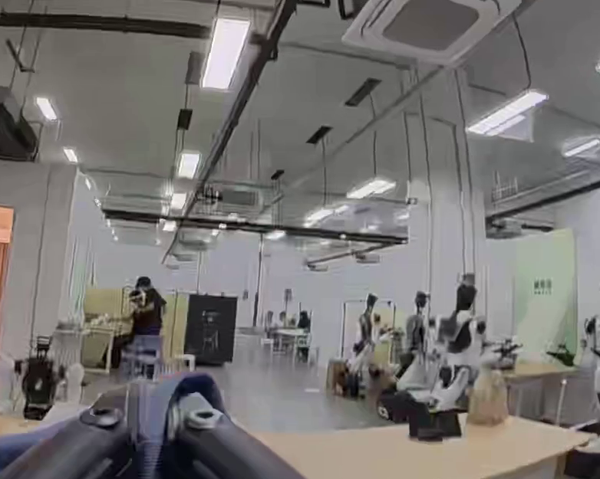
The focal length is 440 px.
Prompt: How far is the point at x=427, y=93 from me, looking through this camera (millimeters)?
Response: It's about 6902 millimeters away.

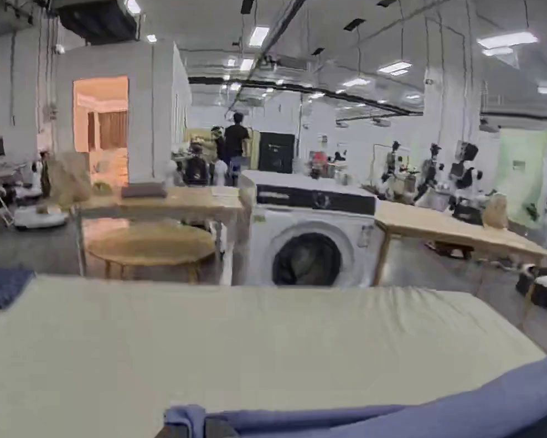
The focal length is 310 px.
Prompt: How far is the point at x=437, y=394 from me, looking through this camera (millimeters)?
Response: It's about 566 millimeters away.

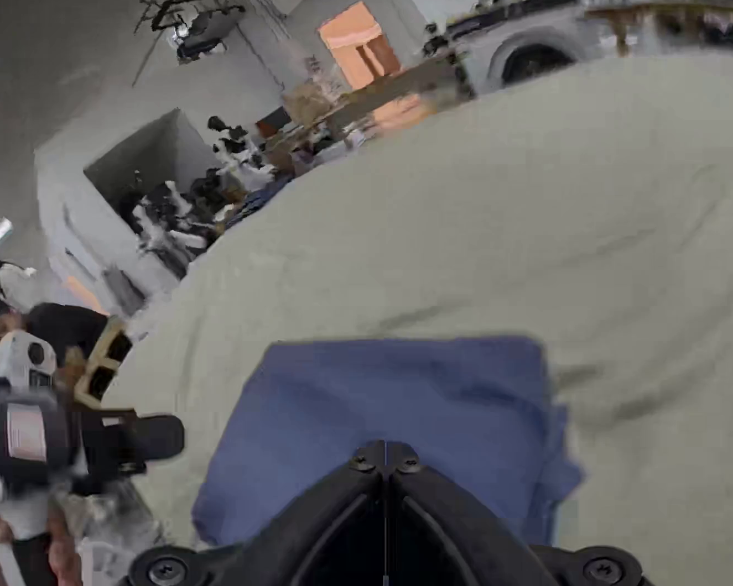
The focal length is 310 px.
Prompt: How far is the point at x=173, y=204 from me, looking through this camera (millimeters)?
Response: It's about 2838 millimeters away.

